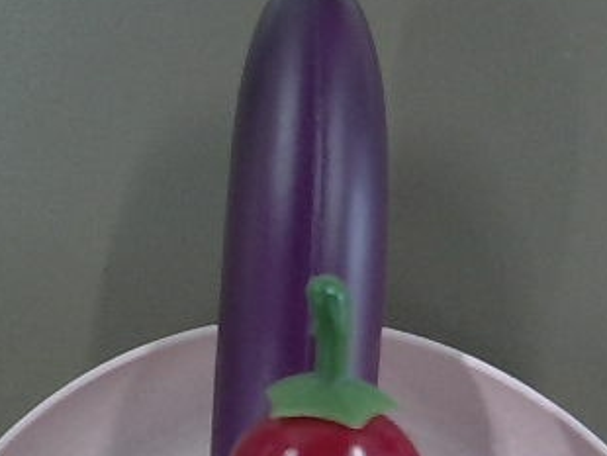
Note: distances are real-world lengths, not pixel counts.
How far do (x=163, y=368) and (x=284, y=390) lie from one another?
115mm

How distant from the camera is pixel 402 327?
11.03 inches

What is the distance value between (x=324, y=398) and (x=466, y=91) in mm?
181

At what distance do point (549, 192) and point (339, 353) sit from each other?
15.2cm

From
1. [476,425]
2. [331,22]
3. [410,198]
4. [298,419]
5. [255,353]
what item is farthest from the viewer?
[410,198]

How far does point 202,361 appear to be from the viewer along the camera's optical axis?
0.255 meters

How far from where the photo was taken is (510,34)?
0.307 metres

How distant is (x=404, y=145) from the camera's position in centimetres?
29.8

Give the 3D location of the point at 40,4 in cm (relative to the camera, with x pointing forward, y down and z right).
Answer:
(32.3, -7.9, -9.4)

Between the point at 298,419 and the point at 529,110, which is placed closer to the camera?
the point at 298,419

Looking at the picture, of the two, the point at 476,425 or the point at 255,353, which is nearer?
the point at 255,353

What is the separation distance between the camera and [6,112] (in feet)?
1.022

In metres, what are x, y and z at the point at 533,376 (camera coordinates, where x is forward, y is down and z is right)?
(0.273, 0.044, 0.068)

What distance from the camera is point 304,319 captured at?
199 mm

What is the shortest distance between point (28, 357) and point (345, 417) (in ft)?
0.572

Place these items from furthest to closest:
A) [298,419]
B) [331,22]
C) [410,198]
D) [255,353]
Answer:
[410,198], [331,22], [255,353], [298,419]

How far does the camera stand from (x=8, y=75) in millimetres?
316

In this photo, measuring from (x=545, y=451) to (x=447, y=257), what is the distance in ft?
0.222

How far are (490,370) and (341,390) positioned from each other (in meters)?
0.109

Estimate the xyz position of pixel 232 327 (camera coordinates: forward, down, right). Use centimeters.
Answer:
(21.1, 2.3, -1.7)

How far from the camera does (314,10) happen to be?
22.7cm

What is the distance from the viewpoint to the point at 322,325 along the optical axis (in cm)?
16.5
